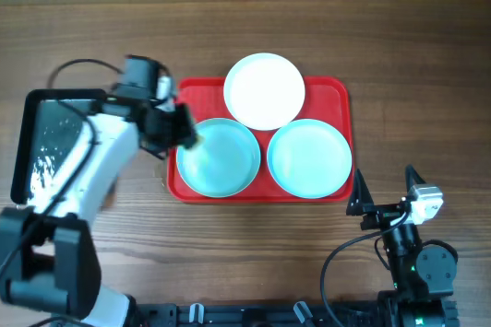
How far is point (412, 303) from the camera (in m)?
0.651
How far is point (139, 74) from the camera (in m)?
0.640
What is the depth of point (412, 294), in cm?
62.0
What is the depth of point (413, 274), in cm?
60.5
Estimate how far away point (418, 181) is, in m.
0.722
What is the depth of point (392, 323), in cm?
63.7
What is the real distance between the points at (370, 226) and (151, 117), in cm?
39.8
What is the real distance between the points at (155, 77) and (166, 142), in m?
0.127
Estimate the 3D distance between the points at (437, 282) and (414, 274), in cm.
3.2
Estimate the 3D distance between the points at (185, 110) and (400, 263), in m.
0.437
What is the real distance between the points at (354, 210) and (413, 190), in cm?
13.0
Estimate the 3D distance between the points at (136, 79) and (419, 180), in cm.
49.8
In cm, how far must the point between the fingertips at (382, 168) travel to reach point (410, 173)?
5.0
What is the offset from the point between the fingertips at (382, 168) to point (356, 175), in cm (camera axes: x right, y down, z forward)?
-5.0, 1.3, -1.5
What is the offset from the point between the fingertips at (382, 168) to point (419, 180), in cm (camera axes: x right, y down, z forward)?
5.6, 2.0, -2.1
